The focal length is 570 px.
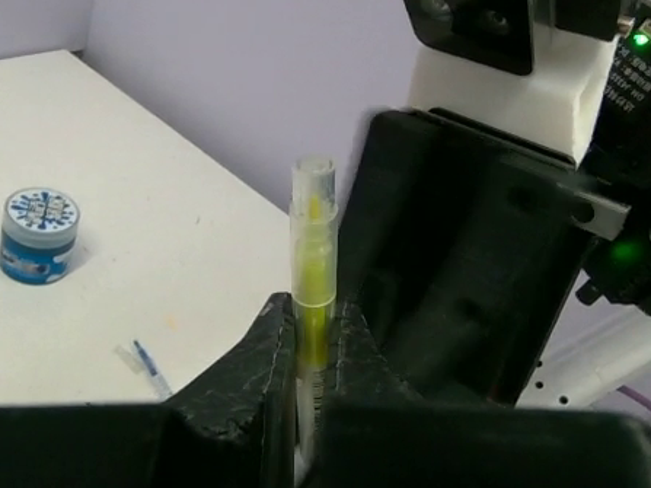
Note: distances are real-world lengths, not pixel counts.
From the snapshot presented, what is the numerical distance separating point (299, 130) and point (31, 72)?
0.379m

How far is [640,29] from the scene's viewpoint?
192 mm

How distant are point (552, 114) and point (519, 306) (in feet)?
0.183

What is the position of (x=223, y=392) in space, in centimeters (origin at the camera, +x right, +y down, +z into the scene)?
(-1.5, 2.2, 8.6)

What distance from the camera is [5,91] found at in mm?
746

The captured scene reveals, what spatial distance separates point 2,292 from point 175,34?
465 mm

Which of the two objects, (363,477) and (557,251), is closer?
(363,477)

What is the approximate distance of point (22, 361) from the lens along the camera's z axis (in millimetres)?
494

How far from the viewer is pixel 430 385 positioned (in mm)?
163

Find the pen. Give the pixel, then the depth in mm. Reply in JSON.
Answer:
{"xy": [312, 260], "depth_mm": 123}

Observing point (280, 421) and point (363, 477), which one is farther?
point (280, 421)

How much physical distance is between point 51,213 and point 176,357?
179 mm

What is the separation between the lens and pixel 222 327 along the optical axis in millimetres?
617

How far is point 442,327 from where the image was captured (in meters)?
0.162

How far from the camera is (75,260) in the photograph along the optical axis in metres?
0.596

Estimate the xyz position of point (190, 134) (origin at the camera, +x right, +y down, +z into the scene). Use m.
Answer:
(-0.209, -0.169, 0.891)

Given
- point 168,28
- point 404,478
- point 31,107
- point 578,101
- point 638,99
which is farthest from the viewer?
point 168,28

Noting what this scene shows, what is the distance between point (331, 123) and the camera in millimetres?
778
